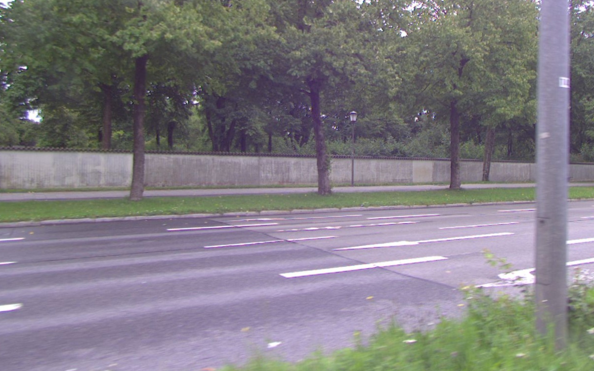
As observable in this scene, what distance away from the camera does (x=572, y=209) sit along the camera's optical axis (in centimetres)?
1614

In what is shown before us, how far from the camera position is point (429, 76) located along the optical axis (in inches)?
943

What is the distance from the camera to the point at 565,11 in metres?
2.90

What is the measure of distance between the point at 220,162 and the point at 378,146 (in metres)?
13.3

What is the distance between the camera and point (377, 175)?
3594 cm

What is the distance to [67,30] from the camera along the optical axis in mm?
14436

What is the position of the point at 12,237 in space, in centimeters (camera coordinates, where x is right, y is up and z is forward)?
(-560, -98, 1004)

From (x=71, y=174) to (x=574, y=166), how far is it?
45.8 metres

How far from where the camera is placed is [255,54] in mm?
17721

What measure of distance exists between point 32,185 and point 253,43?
39.8ft

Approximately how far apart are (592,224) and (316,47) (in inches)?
368

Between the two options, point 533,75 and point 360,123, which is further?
point 360,123

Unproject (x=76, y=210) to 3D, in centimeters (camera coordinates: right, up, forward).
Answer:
(-615, -65, 1414)

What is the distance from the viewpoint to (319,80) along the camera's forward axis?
20455mm

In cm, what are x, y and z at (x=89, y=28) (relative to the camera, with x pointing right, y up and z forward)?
(-577, 422, 1377)

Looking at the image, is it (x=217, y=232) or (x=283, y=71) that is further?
(x=283, y=71)

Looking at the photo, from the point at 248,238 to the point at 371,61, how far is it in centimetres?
917

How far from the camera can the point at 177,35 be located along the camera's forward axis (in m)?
12.9

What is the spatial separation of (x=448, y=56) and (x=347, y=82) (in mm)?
4740

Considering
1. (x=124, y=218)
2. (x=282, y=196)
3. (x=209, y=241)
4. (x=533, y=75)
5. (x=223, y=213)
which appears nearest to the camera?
(x=209, y=241)

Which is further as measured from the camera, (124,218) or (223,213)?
(223,213)

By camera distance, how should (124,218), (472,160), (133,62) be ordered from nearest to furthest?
1. (124,218)
2. (133,62)
3. (472,160)

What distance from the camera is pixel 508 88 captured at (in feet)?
69.5
